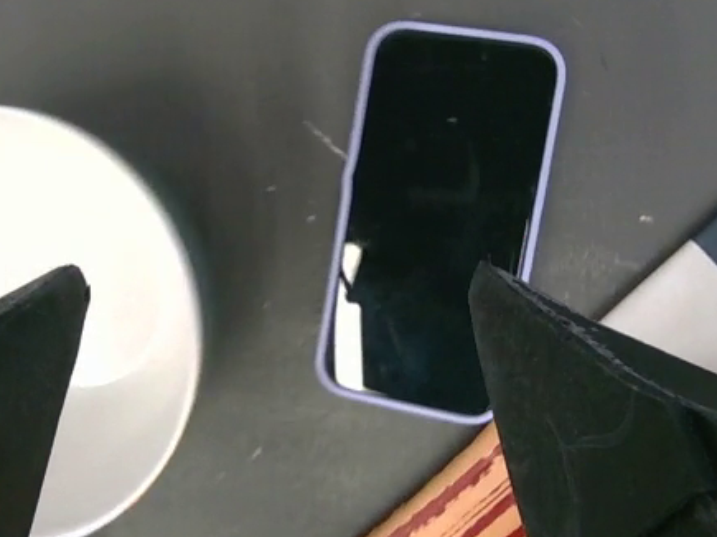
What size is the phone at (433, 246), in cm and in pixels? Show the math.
Actual size: about 15.1 cm
Opposite edges: (404, 409), (472, 28)
Size in pixels = sqrt((472 - 404)^2 + (409 - 28)^2) = 387 px
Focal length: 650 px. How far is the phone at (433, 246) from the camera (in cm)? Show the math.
Distance = focal length * actual size / size in pixels = 650 * 15.1 / 387 = 25.4 cm
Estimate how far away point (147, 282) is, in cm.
26.8
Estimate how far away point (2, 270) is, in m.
0.28
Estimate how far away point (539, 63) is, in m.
0.24
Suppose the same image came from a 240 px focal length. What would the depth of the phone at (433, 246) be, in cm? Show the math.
Distance = focal length * actual size / size in pixels = 240 * 15.1 / 387 = 9.4 cm
